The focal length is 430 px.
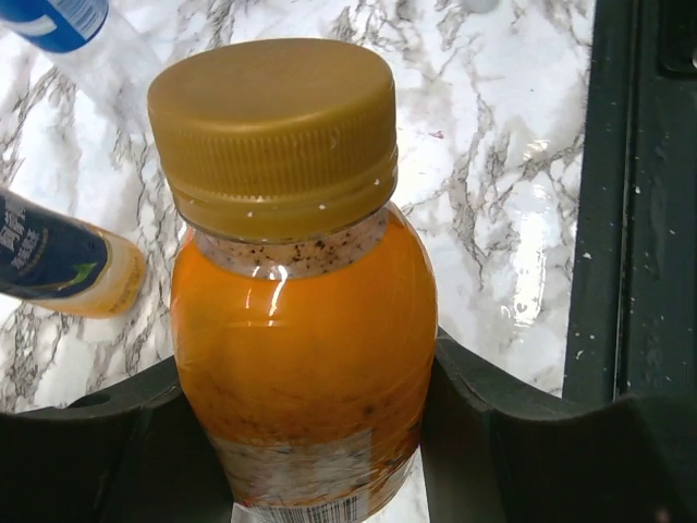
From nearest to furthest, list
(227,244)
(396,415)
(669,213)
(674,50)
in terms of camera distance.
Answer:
(227,244), (396,415), (669,213), (674,50)

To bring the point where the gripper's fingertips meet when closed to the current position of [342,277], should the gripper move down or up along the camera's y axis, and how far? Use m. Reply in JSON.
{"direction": "up", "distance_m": 0.017}

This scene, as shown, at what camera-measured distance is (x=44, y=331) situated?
0.339 m

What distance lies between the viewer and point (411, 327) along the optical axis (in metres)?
0.082

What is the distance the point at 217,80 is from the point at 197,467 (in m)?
0.077

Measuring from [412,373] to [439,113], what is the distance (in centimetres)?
29.9

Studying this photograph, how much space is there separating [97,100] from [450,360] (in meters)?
0.366

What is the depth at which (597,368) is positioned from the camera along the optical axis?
0.284 metres

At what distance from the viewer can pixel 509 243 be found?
0.308 metres

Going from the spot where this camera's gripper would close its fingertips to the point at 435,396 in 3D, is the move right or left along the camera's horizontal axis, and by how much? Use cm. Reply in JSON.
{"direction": "right", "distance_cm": 2.6}

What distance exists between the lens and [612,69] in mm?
339

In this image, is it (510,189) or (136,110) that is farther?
(136,110)

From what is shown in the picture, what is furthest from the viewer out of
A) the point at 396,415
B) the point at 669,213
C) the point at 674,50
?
the point at 674,50

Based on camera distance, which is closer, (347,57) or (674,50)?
(347,57)

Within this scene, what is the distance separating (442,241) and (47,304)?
0.272 meters

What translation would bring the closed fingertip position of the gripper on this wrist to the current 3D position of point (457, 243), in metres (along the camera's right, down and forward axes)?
(0.084, -0.036, 0.164)

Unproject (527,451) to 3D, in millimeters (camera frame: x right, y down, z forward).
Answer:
(21, 22, 50)

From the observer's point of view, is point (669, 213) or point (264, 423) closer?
point (264, 423)

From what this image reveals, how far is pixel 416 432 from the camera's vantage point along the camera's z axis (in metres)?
0.105

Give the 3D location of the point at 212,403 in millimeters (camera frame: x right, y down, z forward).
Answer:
(-26, 25, 78)

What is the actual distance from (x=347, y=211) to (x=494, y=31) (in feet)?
1.197

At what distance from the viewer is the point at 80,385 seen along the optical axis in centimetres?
32.4

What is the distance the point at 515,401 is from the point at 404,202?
263mm

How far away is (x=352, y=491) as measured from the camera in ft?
0.328

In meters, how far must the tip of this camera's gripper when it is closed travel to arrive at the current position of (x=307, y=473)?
0.065

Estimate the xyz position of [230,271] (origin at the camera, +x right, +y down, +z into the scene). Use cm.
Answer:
(-2.0, 0.1, 7.1)

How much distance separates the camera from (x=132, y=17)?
411mm
